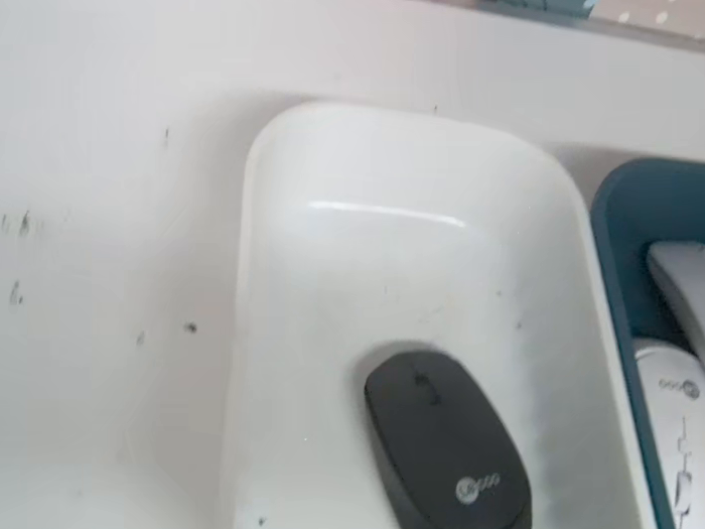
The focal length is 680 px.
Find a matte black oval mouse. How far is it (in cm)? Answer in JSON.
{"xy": [441, 442], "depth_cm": 28.9}
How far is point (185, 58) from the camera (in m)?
0.41
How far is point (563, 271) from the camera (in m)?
0.33
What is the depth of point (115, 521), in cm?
28.1
